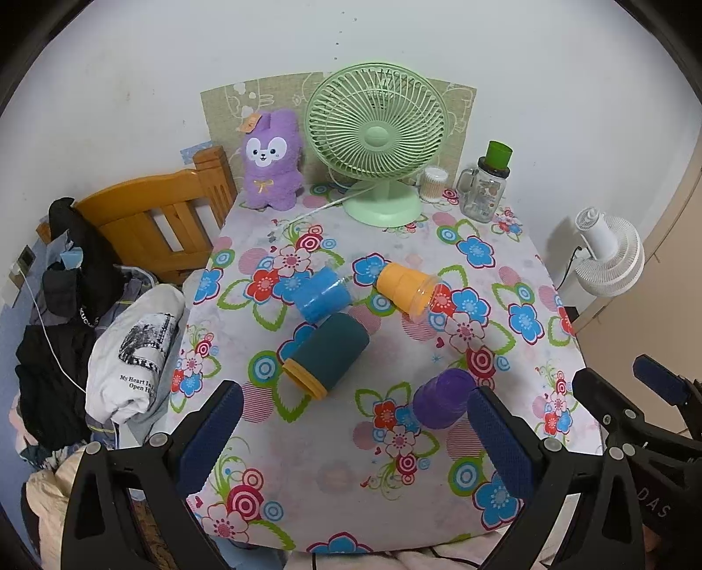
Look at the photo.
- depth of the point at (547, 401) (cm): 33.0
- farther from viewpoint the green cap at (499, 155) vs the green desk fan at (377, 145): green cap
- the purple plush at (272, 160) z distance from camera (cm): 47.4
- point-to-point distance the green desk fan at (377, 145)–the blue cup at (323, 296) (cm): 23.7
